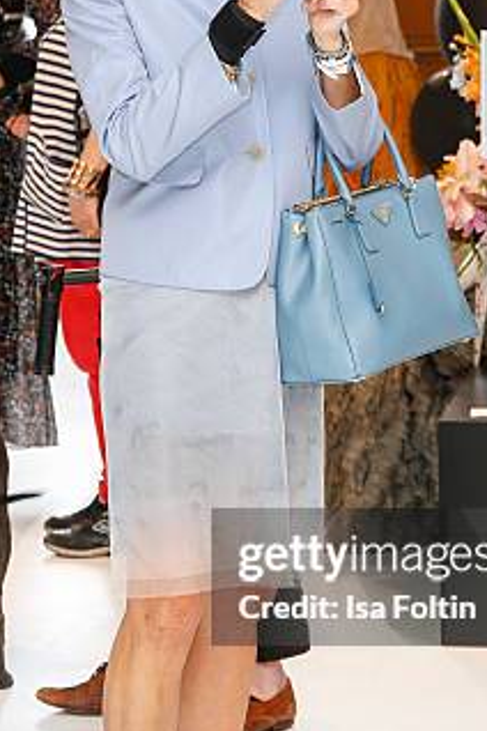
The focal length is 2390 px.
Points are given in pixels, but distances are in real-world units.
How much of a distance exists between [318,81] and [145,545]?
62 centimetres

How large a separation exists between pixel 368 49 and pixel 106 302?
3326 mm

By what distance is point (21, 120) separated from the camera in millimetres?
5843

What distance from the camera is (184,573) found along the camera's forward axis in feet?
9.81

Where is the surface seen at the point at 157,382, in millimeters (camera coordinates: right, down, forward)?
(-106, 21, 2947)

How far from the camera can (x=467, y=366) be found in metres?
5.17

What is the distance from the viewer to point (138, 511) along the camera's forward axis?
300 cm

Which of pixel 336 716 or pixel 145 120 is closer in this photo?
pixel 145 120

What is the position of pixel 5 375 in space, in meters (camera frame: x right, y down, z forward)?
(-0.59, 0.03, 5.99)

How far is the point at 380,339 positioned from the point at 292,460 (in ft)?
0.81

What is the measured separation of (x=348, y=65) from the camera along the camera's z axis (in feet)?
9.73

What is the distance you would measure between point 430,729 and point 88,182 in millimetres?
1127

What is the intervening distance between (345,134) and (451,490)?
1.74 metres

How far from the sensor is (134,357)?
2.95 metres

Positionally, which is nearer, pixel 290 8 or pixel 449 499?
pixel 290 8

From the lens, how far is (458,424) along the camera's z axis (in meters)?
4.56

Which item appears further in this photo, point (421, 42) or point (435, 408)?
point (421, 42)

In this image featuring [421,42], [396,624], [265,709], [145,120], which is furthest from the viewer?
[421,42]

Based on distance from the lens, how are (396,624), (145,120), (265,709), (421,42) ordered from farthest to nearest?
(421,42), (396,624), (265,709), (145,120)

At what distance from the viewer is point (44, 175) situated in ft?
16.3

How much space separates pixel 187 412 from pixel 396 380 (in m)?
2.19

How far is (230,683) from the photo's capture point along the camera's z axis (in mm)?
3161

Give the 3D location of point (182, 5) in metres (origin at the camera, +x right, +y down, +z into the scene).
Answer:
(-0.07, -0.44, 2.94)
